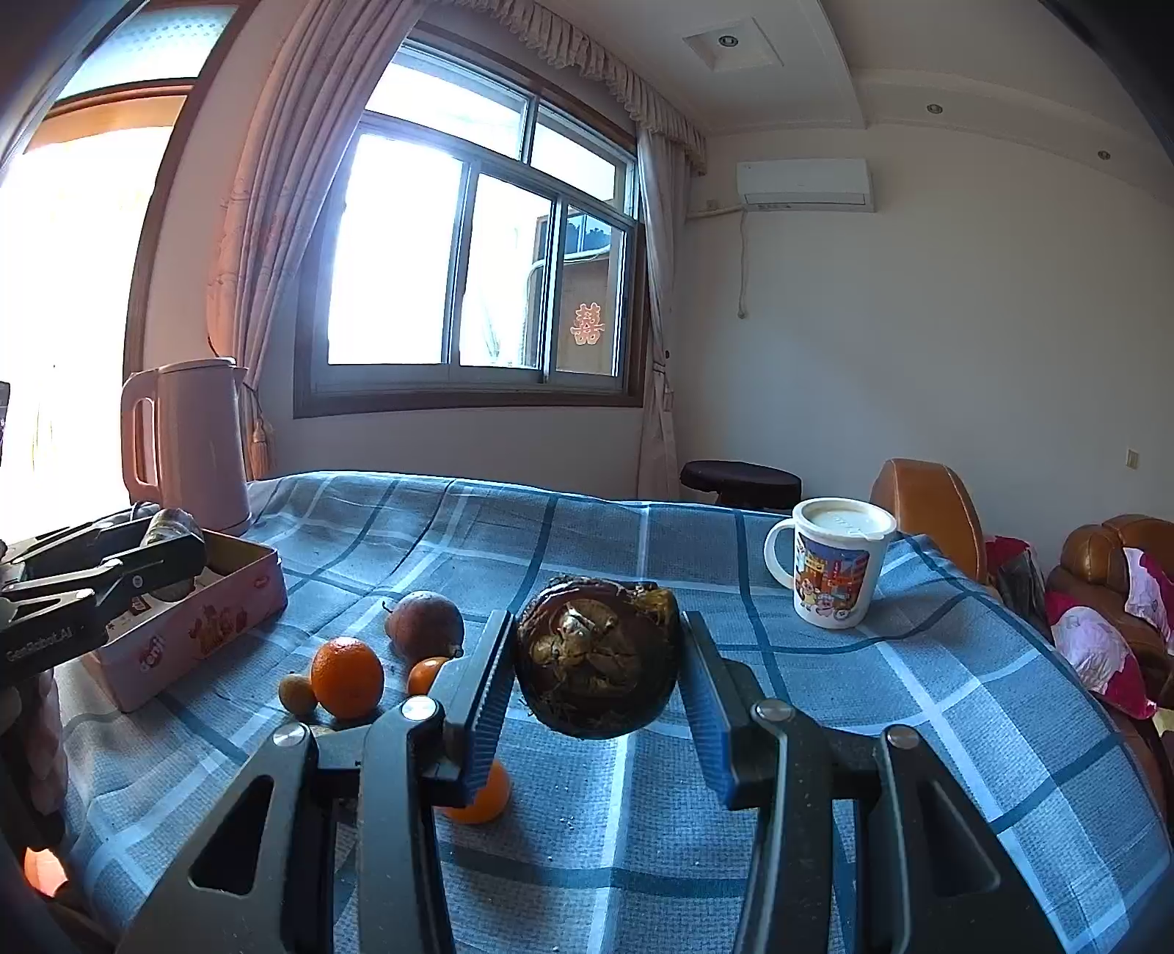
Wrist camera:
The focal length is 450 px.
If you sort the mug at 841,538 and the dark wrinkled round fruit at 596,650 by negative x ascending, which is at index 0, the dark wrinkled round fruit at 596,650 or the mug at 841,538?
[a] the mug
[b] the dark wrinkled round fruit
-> a
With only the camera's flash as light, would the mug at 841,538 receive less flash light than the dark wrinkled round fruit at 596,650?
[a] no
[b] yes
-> b
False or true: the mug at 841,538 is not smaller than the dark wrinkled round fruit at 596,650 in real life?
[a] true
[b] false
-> a
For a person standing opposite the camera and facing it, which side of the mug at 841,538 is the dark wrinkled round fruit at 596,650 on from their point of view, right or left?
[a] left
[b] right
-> b
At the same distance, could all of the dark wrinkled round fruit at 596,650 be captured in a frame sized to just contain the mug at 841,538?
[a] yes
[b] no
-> a
